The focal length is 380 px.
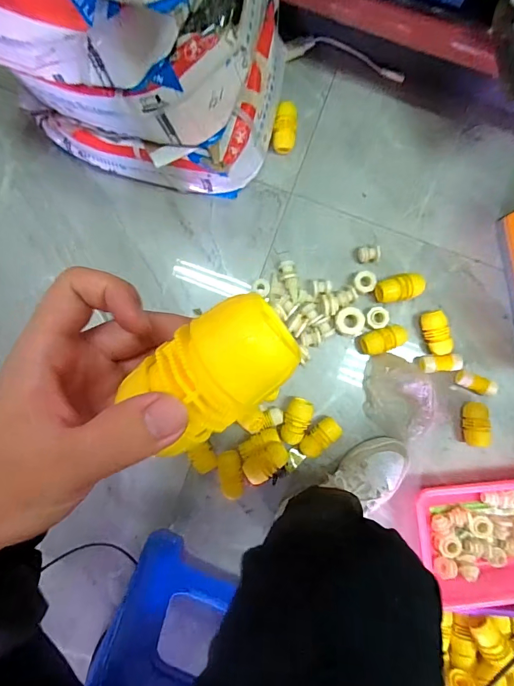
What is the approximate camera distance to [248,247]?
72.6 cm

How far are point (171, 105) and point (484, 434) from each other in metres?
0.736

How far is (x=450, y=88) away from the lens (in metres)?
0.685

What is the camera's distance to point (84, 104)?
0.516 meters

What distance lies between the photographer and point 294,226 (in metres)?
0.727

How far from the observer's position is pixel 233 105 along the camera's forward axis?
565 mm

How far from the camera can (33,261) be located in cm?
70.5

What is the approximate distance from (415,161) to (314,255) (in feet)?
0.817

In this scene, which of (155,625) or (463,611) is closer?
(155,625)

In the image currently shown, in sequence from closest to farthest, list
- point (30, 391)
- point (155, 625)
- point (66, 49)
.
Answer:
1. point (30, 391)
2. point (66, 49)
3. point (155, 625)

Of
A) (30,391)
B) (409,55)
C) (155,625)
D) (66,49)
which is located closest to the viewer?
(30,391)

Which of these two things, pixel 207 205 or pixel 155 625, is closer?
pixel 155 625

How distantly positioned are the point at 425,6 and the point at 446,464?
76.7 centimetres

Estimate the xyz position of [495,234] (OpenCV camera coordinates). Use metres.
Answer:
(0.447, -0.203, 0.713)

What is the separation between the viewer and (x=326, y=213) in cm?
72.5

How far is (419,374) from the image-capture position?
69.2 cm

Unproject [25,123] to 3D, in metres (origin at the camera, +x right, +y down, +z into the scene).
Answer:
(-0.431, -0.408, 0.709)

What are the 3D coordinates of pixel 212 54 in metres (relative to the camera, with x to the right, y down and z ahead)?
(-0.055, -0.359, 0.475)

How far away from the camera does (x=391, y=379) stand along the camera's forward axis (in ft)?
2.301

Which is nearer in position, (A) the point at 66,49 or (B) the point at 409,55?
(A) the point at 66,49

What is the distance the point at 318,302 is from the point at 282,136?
0.308 metres

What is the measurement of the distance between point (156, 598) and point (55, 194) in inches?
28.31

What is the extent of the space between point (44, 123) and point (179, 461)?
2.119 ft
